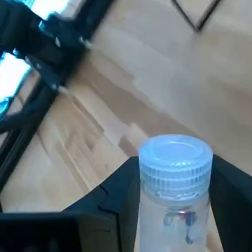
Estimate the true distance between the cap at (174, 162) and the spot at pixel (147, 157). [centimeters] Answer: 1.2
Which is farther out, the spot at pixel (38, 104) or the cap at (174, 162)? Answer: spot at pixel (38, 104)
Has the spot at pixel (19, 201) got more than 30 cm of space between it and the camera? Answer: yep
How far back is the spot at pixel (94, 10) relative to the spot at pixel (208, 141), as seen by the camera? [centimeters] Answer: 20.9
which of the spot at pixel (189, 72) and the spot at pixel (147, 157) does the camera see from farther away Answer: spot at pixel (189, 72)
